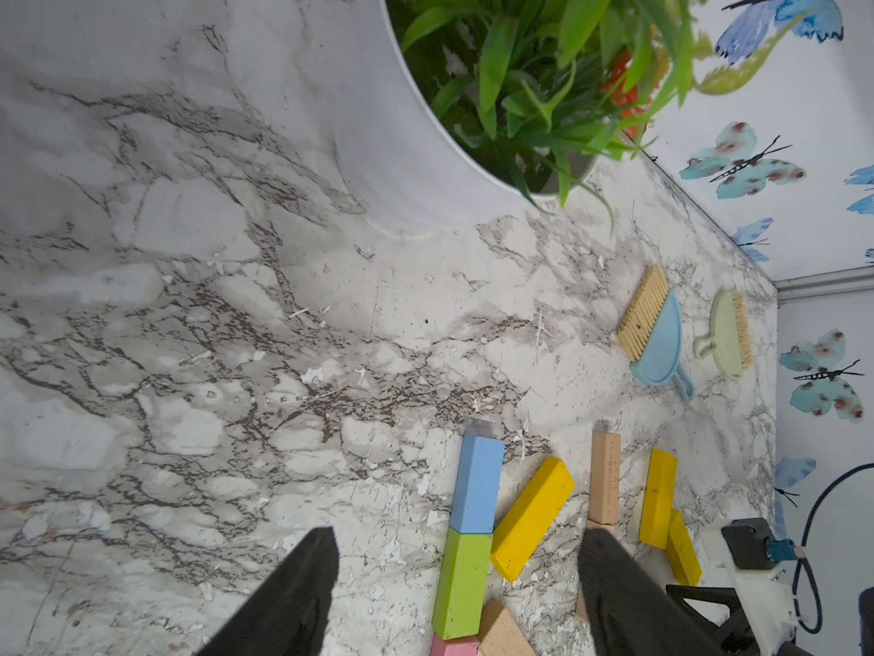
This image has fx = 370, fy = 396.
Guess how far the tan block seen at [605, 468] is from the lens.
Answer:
I'd say 342 millimetres.
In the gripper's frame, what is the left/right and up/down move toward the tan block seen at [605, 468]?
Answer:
The in-plane displacement from the gripper axis to the tan block seen at [605, 468] amounts to 139 millimetres to the right and 170 millimetres down.
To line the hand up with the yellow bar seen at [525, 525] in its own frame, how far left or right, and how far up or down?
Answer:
The alignment correction needed for the yellow bar seen at [525, 525] in the tool frame is 53 millimetres to the right and 159 millimetres down.
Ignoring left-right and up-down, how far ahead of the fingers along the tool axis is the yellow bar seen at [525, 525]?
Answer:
The yellow bar seen at [525, 525] is 126 millimetres ahead.
